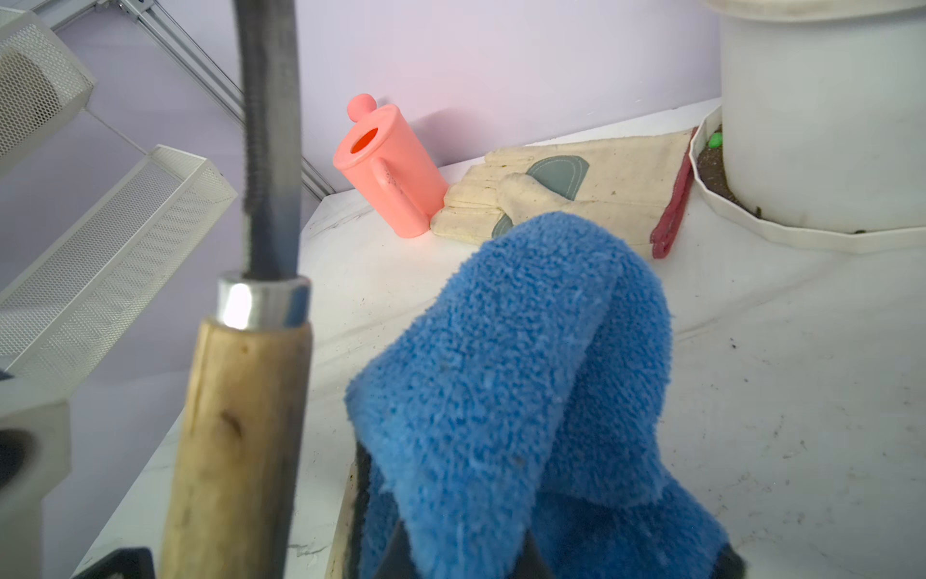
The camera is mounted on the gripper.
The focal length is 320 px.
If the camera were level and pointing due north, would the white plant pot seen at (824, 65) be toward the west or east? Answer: east
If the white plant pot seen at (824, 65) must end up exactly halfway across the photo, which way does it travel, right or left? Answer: left
